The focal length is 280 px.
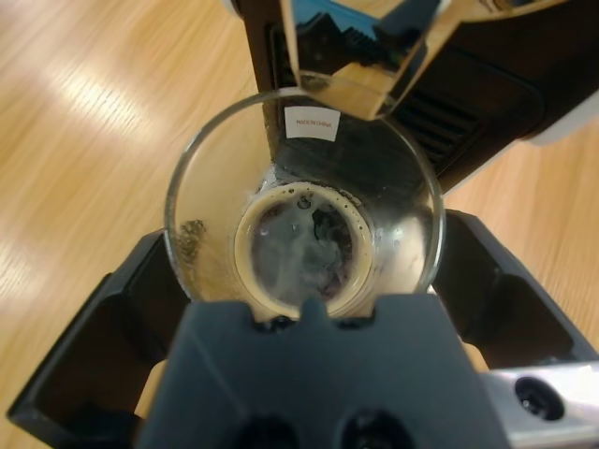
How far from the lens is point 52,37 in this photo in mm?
208

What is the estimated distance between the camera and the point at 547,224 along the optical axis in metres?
0.191

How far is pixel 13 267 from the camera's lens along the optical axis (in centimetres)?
16.8

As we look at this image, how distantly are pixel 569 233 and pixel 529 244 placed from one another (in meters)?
0.033

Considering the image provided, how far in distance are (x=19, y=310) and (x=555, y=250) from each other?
0.345m

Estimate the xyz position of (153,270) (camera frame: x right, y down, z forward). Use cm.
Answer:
(-4.6, 0.9, 8.4)

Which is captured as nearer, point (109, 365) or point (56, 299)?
point (109, 365)

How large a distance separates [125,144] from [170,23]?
10.9cm

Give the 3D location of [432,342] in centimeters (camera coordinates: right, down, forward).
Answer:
(2.2, 1.8, 4.9)

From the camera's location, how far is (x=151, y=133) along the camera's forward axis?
0.192 m

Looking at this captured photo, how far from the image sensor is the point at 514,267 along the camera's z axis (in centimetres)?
7.3

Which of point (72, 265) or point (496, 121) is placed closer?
point (496, 121)

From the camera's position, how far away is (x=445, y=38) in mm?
57

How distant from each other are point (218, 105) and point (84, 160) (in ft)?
0.321

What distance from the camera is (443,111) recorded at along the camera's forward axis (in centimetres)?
7.6

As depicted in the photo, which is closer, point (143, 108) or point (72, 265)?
point (72, 265)

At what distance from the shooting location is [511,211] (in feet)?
0.629

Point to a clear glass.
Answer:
[201,168]
